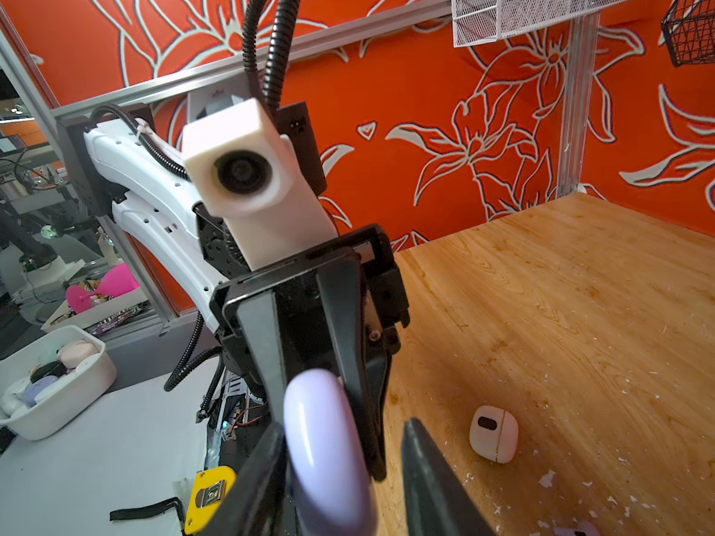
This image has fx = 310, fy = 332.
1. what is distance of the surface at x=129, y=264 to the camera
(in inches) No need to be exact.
about 25 inches
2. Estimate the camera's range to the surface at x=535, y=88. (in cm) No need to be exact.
about 71 centimetres
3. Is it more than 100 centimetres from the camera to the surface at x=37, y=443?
no
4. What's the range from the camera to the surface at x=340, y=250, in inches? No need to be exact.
about 6 inches
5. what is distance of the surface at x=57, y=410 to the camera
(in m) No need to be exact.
about 0.49 metres
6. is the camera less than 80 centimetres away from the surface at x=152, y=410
yes
